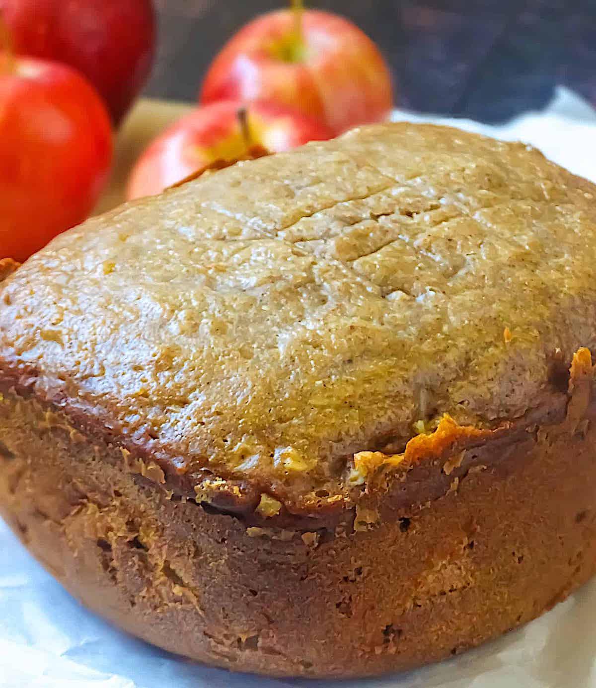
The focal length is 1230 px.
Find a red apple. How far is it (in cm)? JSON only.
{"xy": [217, 142], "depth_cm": 45.4}
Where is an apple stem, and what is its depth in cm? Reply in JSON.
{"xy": [244, 126], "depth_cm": 45.0}
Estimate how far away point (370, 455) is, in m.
0.284
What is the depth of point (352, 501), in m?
0.283
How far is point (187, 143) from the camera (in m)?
0.452
